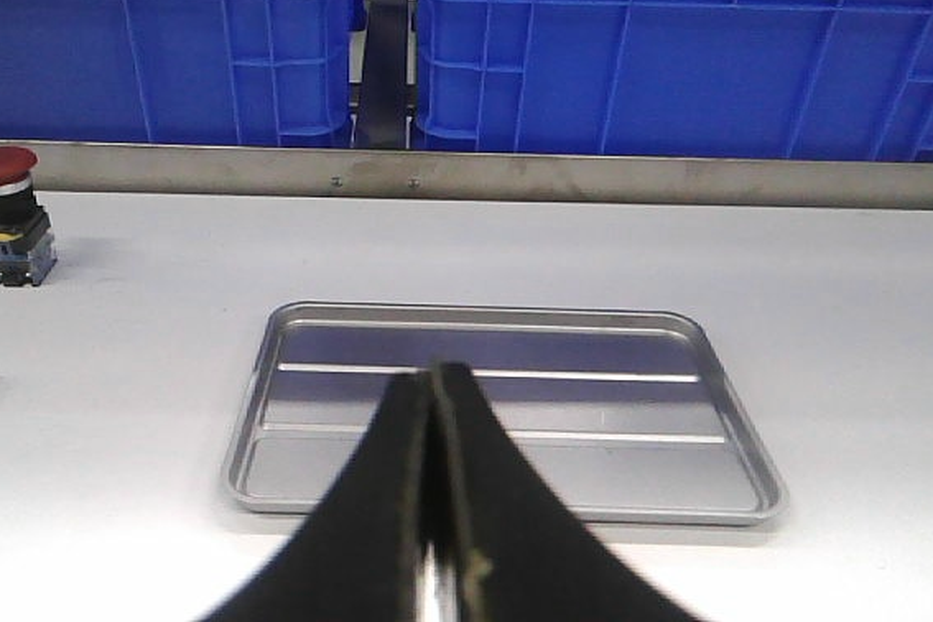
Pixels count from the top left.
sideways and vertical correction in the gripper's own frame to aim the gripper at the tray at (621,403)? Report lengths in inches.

right by 4, down by 6

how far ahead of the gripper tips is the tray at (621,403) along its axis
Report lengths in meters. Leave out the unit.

0.24

